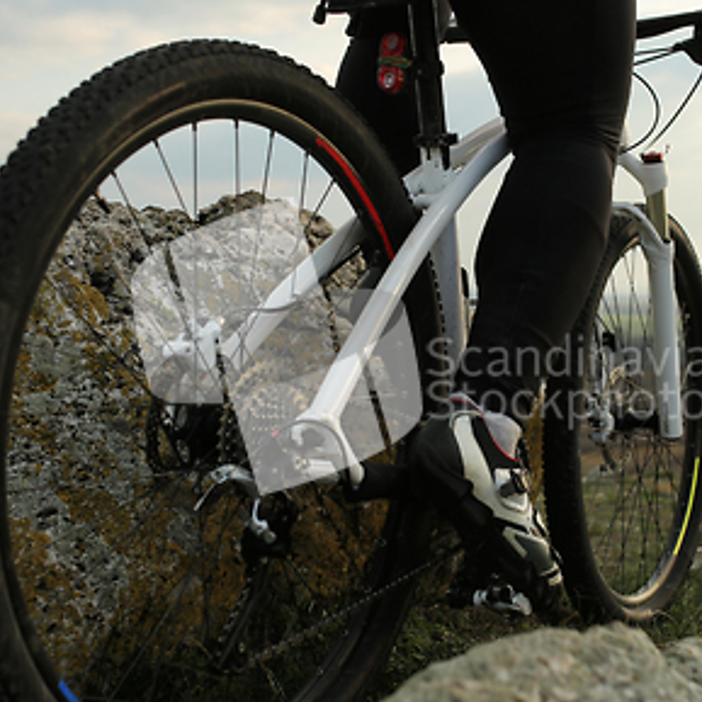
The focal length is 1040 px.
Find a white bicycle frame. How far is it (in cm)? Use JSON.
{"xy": [443, 248], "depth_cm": 136.7}
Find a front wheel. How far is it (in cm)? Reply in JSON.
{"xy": [623, 438], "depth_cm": 177.4}
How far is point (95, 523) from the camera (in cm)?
130.0
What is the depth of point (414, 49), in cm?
129.7
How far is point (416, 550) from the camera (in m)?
1.310
